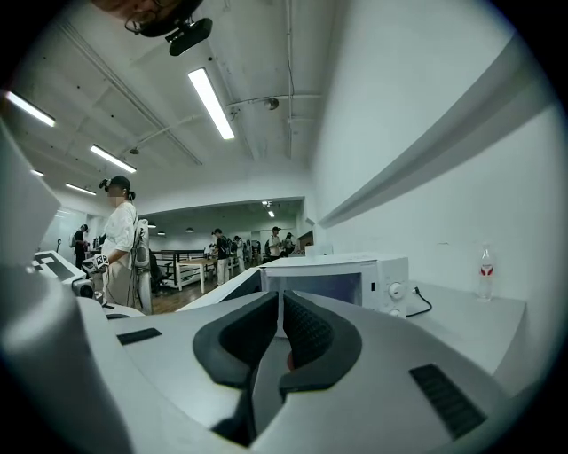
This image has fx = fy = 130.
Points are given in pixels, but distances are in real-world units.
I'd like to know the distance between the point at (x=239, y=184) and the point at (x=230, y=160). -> Around 75.5cm.
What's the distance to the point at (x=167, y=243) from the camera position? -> Looks like 446.9cm.
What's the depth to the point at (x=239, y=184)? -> Roughly 303.8cm.
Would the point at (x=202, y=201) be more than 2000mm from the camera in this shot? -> yes
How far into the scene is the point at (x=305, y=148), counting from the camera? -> Depth: 267.2cm.
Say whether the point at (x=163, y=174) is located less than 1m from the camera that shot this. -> no
